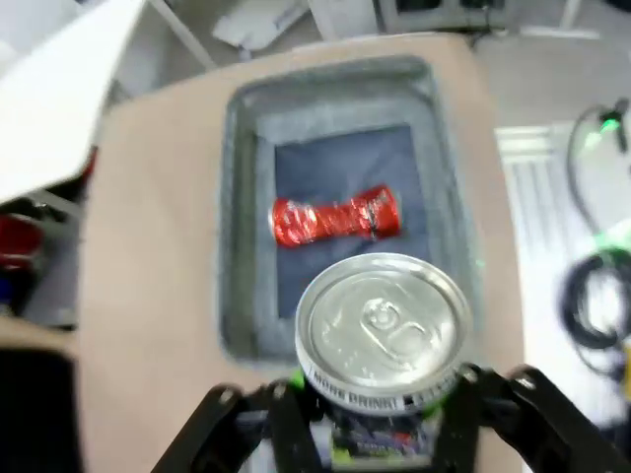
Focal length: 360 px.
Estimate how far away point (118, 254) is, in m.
0.457
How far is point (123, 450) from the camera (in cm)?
38.3
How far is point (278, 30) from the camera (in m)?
1.605
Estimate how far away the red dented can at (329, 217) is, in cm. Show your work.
True size ~ 12.2 cm
Edges: (271, 225), (399, 209)
Size in pixels = sqrt((399 - 271)**2 + (225 - 209)**2) = 129 px
Distance = focal length * true size / size in pixels = 360 * 12.2 / 129 = 34.0 cm
